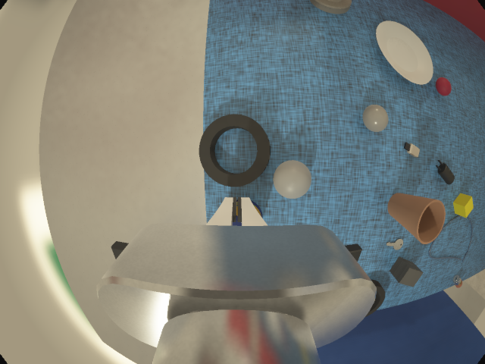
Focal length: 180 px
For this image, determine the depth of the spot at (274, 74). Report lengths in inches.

Roughly 11 inches

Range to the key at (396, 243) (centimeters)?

Roughly 26 centimeters

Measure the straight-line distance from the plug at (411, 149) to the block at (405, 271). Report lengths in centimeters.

Roughly 23 centimeters

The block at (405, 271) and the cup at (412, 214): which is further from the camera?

The block

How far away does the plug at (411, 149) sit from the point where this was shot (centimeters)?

Roughly 23 centimeters

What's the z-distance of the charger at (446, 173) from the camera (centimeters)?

Roughly 20 centimeters

